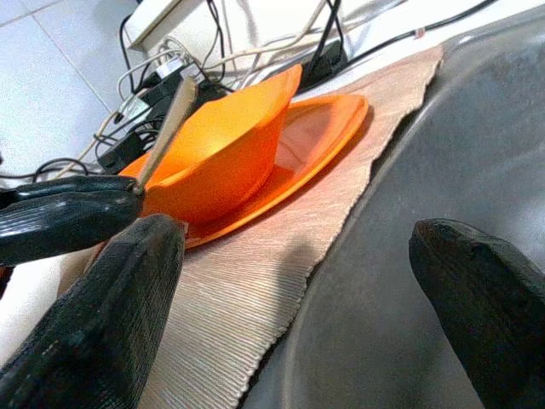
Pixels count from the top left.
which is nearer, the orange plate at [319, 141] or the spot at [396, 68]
the orange plate at [319, 141]
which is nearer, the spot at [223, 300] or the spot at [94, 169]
the spot at [223, 300]
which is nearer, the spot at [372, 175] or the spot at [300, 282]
the spot at [300, 282]
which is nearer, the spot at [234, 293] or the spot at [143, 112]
the spot at [234, 293]
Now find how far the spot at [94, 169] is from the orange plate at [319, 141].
59.7 centimetres
